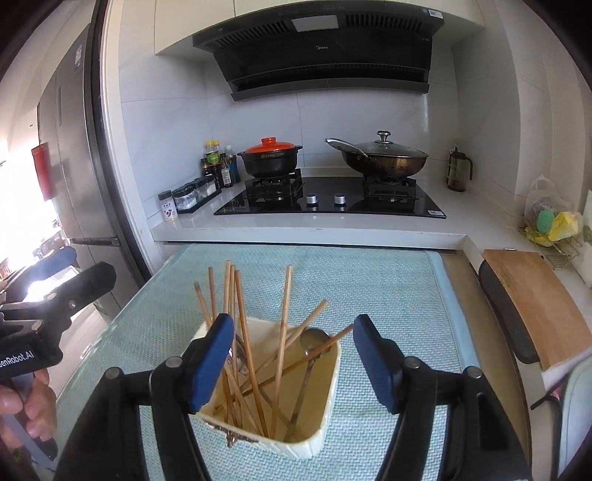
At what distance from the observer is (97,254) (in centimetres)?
86.2

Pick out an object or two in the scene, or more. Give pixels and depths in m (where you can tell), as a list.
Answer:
- tabletop (388, 281): 0.458 m
- cream holder (318, 418)

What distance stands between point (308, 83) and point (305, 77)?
3.5 centimetres

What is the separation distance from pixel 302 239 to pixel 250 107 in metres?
0.804

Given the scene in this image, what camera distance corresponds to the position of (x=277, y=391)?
22.3 cm

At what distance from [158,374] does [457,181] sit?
1.122 metres

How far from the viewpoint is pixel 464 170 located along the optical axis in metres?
0.714

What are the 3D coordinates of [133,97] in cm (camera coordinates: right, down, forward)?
(-57.0, -57.0, 51.1)

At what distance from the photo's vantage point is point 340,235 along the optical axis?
1.875 feet

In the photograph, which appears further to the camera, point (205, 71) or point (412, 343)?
point (205, 71)

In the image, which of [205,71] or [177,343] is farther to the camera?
[205,71]

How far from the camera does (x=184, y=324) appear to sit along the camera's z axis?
413mm

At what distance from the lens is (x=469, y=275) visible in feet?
1.419

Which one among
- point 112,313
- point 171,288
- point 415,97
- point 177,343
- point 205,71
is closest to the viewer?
point 177,343

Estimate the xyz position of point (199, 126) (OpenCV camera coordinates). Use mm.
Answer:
(-459, -643, 929)

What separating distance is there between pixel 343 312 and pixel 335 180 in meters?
0.694

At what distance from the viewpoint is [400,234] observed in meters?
0.528

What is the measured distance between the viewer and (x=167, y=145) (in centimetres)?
75.3
